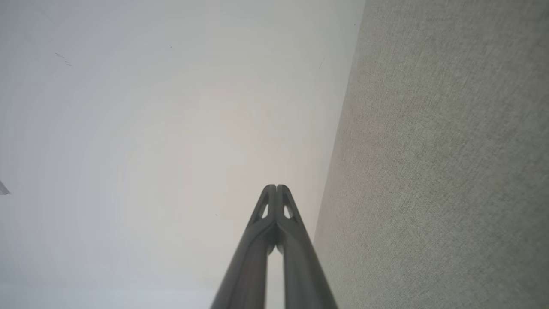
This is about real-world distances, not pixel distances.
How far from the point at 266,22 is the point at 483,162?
0.467m

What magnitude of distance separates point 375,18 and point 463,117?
189mm

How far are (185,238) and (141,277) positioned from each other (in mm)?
242

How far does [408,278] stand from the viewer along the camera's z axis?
0.594 ft

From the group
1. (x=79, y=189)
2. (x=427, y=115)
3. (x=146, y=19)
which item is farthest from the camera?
(x=79, y=189)

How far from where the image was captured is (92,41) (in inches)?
17.10

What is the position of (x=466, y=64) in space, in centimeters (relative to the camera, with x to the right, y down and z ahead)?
(12.4, -5.8, 13.0)

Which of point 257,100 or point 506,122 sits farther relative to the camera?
point 257,100

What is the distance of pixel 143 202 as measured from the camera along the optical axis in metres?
0.598

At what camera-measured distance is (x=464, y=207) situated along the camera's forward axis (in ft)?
0.430

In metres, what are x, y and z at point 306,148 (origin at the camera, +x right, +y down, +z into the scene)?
(0.089, -0.014, 0.577)

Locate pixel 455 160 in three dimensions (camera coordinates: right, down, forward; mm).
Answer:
(122, 4, 138)

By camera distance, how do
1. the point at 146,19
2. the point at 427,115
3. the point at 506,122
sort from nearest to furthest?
the point at 506,122 → the point at 427,115 → the point at 146,19

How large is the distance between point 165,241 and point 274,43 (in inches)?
25.97

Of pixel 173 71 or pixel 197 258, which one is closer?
pixel 173 71

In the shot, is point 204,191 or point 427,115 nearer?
point 427,115

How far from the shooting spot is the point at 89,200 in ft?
1.915

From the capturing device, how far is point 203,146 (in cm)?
55.6

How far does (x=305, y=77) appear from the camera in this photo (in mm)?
507

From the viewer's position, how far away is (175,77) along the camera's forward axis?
48.3 cm

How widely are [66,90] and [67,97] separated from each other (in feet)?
0.051

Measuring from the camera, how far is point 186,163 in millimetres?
569

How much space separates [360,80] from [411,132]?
0.141 m
